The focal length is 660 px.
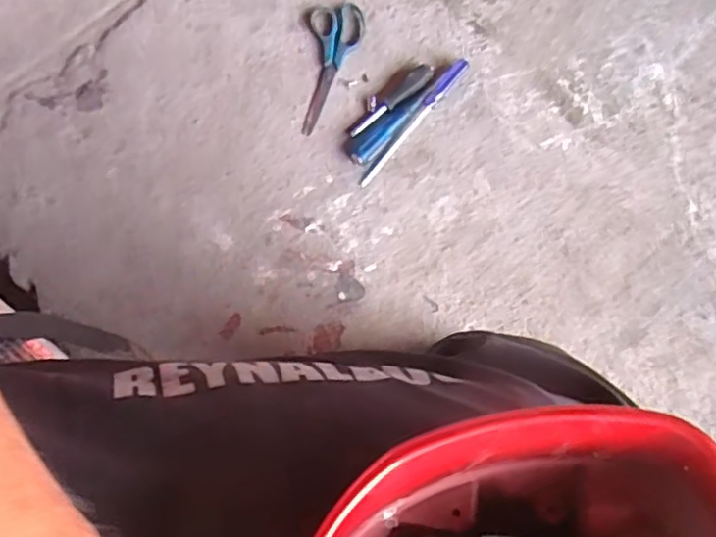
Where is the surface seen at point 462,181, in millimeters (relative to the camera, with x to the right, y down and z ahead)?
(147, -122, 923)

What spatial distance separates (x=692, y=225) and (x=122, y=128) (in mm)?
808

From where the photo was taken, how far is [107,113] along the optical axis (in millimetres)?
938

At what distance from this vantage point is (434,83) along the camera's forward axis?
947 millimetres

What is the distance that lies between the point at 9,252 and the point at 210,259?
28.4 centimetres

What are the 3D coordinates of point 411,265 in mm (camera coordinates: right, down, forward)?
(73, -5, 891)

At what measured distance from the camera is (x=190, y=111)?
0.942 metres

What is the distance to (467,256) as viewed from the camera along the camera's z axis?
0.894 metres

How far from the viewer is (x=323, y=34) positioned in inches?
38.09

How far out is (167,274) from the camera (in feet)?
2.930

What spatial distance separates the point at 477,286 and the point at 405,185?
17.3cm

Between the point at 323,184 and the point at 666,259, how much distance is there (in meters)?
0.478

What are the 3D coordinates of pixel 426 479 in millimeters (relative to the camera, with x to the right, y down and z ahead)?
(25, 79, 245)

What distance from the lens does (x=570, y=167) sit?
0.926 m

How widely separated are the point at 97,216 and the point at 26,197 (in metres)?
0.106

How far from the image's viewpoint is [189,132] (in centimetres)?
93.7

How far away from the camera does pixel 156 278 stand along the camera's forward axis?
2.929 ft

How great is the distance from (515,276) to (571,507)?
0.639 meters
